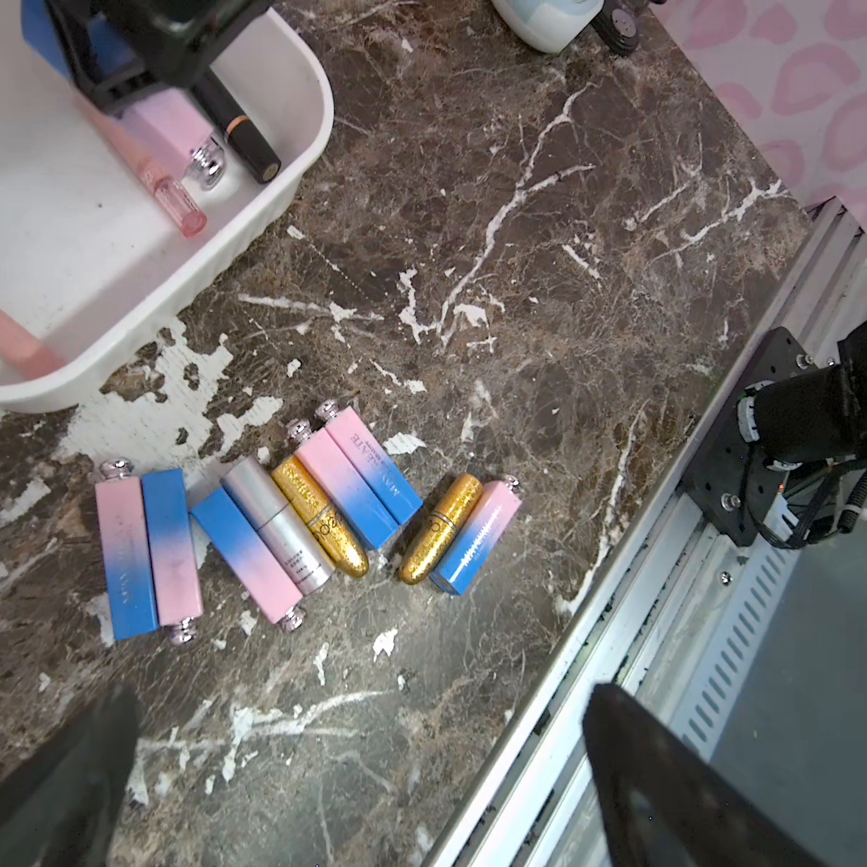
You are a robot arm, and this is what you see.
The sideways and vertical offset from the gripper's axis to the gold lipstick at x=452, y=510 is 55 mm to the right and 84 mm down.
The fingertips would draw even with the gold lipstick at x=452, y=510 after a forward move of 178 mm.
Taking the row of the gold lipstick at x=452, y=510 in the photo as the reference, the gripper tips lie below it.
